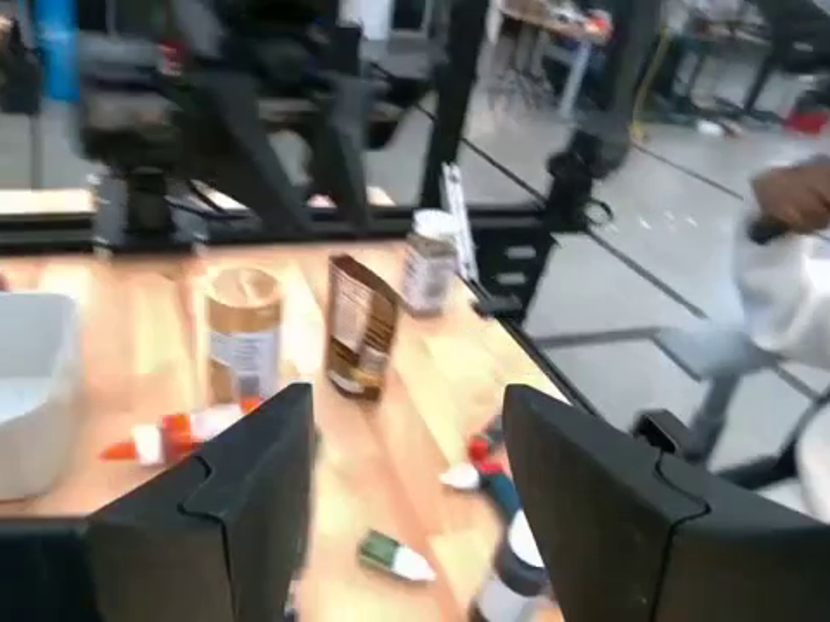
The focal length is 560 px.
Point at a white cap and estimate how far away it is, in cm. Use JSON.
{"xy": [434, 223], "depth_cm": 57.3}
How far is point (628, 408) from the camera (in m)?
1.832
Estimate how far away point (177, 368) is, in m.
0.497
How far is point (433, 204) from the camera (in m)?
0.750
